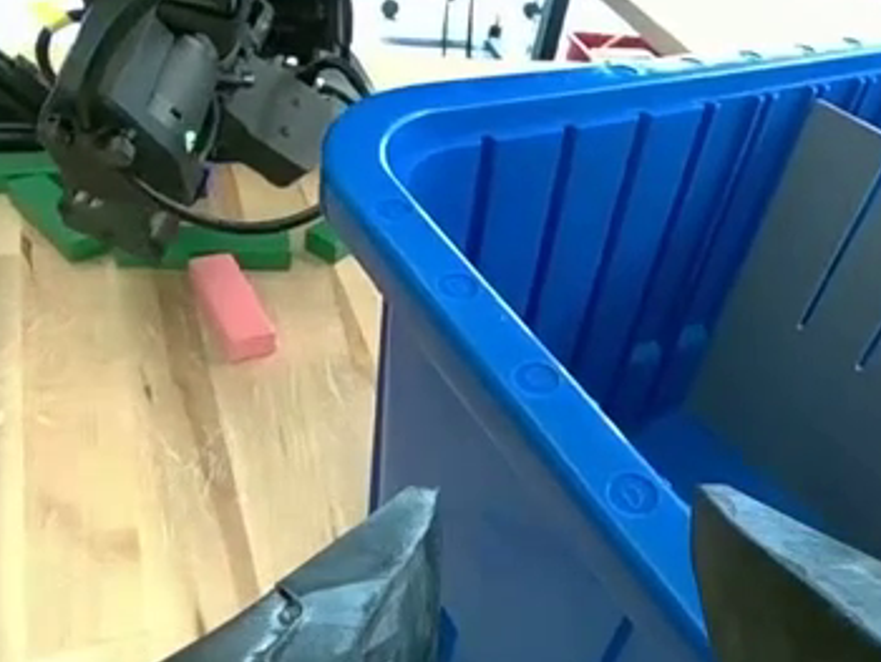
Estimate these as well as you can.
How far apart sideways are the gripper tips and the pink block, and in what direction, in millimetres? left by 162
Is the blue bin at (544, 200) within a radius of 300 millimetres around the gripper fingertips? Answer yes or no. Yes.
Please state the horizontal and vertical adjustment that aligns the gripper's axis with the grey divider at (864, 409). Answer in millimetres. right by 158, down by 90
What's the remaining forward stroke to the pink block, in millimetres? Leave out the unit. 341
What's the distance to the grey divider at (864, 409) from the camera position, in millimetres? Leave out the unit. 374
